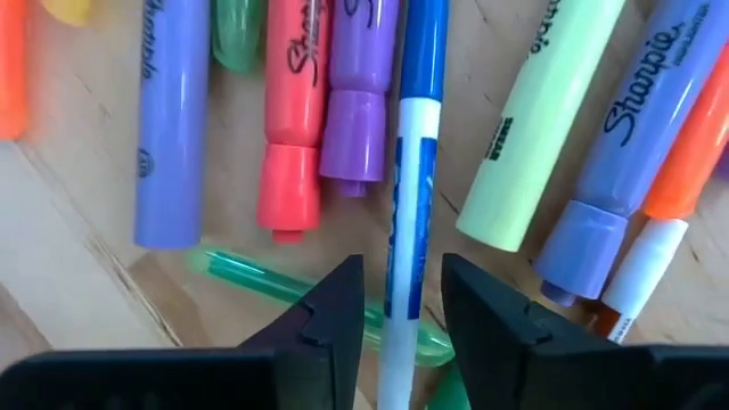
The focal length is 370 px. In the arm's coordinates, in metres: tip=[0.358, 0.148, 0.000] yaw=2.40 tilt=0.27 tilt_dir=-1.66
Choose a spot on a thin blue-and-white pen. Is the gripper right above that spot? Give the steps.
Thin blue-and-white pen: pixel (407, 171)
Going straight down, the gripper lands at: (407, 268)
Offset right in the picture: about -0.001 m
Offset up in the picture: about 0.029 m
Picture right, in the arm's axes = (cos(yaw), sin(yaw)) = (cos(2.40), sin(2.40)) = (-0.737, 0.675)
Picture up, in the arm's axes = (-sin(yaw), cos(yaw)) = (-0.675, -0.737)
Move = offset right * picture right + offset up * picture up = -0.001 * (-0.737, 0.675) + 0.029 * (-0.675, -0.737) = (-0.019, -0.022) m
Target = tip + move = (0.358, 0.148) + (-0.019, -0.022) = (0.339, 0.126) m
Distance to move = sqrt((-0.019)^2 + (-0.022)^2) = 0.029 m
Lined up (within 0.02 m)? 0.029 >= 0.02, so no
